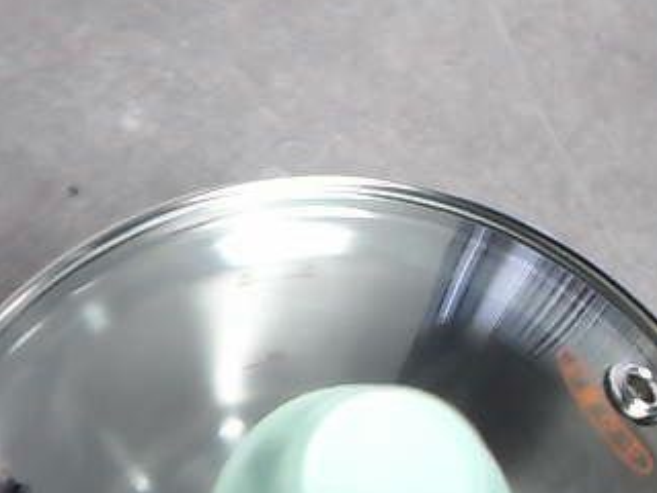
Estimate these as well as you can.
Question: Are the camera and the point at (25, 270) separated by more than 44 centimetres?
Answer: Nope.

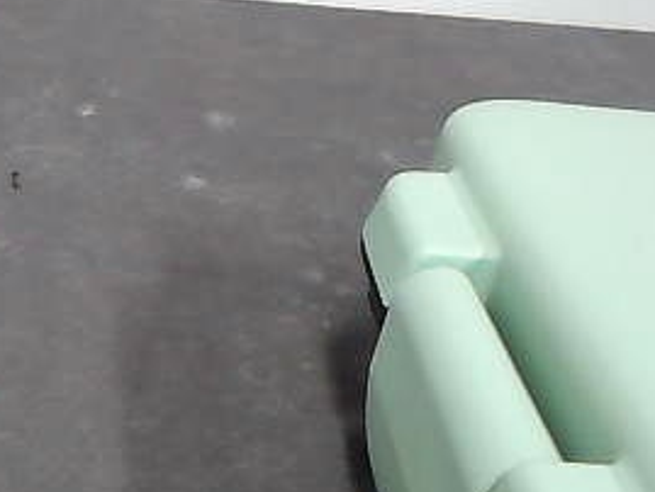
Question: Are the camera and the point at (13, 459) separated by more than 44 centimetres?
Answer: Nope.

